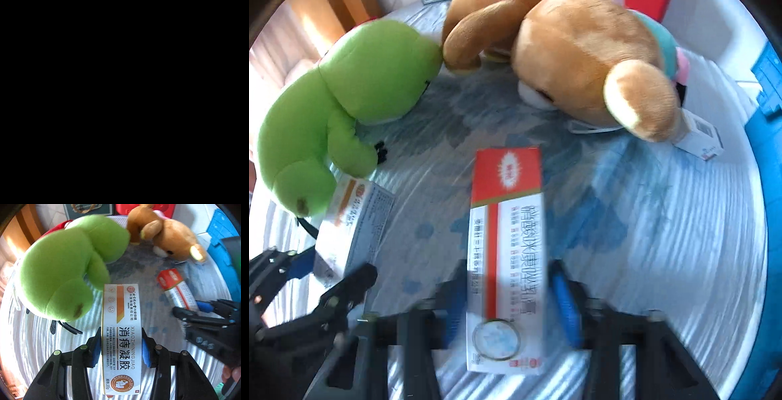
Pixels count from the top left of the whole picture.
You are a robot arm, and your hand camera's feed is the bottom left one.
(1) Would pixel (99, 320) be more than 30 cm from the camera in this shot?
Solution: no
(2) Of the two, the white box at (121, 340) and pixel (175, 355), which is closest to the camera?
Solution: pixel (175, 355)
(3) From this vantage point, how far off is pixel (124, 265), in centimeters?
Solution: approx. 17.9 cm
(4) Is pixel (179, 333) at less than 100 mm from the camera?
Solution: no
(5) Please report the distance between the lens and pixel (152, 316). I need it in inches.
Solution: approx. 5.7 in
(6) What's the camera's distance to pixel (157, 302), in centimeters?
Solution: approx. 15.3 cm
